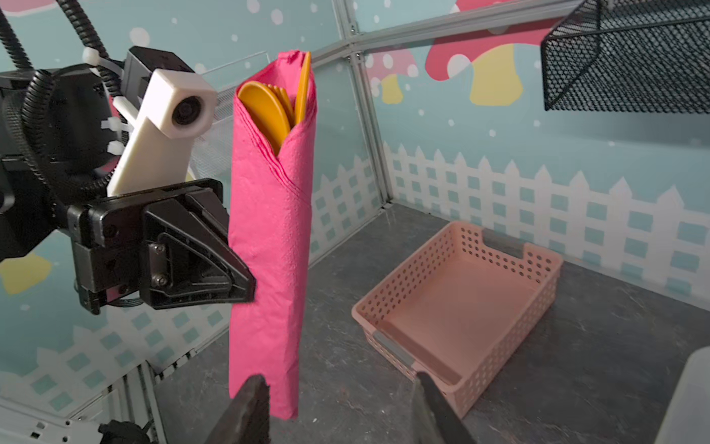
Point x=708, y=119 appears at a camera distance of 45 centimeters.
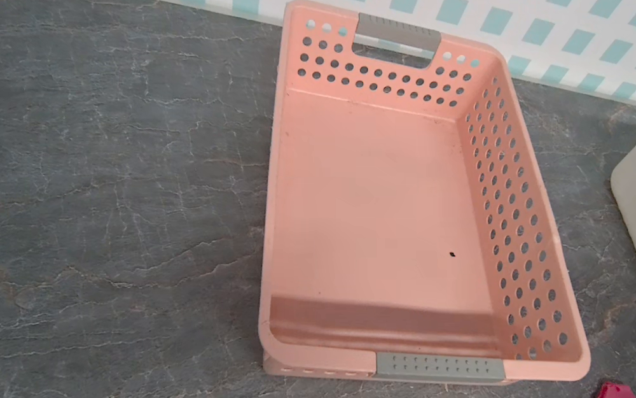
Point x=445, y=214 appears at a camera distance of 40 centimeters.
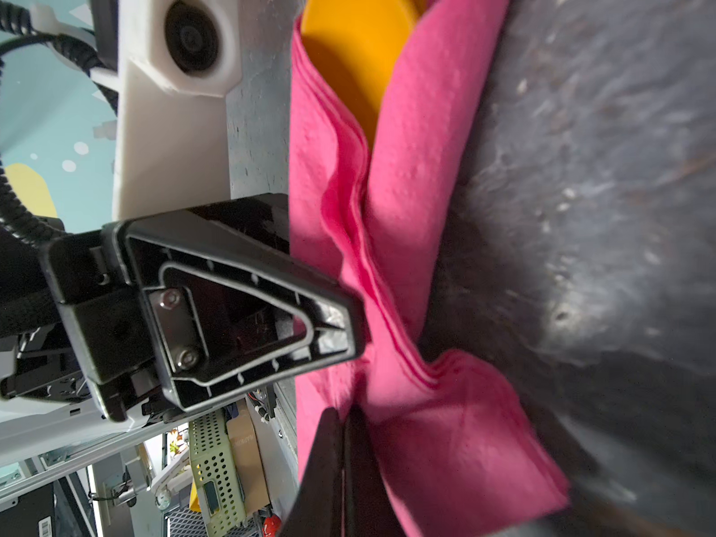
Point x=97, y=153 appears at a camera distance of 54 centimeters.
